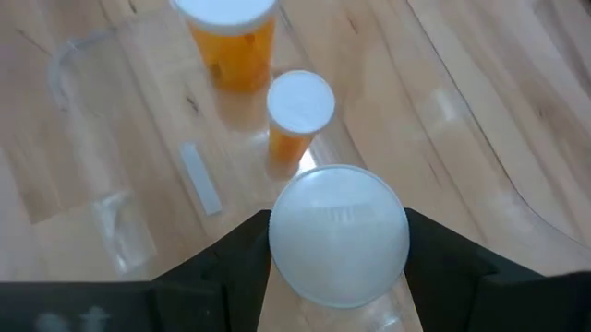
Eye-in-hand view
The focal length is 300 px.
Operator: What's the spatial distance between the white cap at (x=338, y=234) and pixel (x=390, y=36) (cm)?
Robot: approx 17.3 cm
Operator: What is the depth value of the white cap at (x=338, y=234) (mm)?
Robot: Roughly 96 mm from the viewpoint.
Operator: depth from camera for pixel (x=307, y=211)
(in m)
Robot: Somewhere near 0.098 m.
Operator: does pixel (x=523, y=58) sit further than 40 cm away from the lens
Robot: No.
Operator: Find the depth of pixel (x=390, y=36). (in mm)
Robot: 213 mm.
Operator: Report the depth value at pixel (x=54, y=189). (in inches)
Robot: The depth is 6.5 in.
